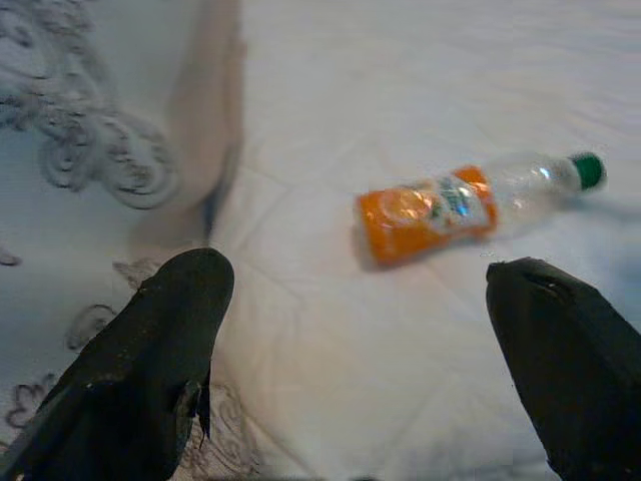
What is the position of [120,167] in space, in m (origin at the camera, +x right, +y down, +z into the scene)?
(-0.135, -0.048, 0.270)

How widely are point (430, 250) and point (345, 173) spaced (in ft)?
0.403

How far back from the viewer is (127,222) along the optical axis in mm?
263

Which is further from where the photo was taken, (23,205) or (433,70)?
(433,70)

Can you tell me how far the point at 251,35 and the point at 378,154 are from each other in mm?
363

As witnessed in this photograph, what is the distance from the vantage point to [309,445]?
274 millimetres

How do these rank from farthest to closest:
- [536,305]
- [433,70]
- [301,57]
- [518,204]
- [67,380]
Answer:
[301,57] > [433,70] > [518,204] > [536,305] > [67,380]

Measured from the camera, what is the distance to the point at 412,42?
1.777ft

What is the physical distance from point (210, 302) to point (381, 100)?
43.0cm

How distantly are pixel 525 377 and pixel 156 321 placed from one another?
0.239 ft

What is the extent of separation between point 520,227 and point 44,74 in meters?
0.349

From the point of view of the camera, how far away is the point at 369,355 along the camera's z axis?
29.7 cm

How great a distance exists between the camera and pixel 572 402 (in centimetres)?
6.9

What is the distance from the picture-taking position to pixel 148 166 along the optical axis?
0.987ft

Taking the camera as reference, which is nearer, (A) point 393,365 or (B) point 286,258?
(A) point 393,365

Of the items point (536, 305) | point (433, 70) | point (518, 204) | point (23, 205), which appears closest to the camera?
point (536, 305)

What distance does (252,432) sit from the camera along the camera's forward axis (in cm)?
28.3

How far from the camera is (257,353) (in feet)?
1.031

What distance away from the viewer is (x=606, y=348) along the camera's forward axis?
6.2cm

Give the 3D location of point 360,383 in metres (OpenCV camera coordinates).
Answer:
(0.026, 0.101, 0.288)

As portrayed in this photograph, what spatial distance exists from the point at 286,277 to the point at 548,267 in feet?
0.892

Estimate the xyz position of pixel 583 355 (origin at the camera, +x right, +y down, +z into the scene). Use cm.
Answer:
(4.2, 1.9, 6.6)

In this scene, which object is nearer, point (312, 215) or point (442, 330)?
point (442, 330)
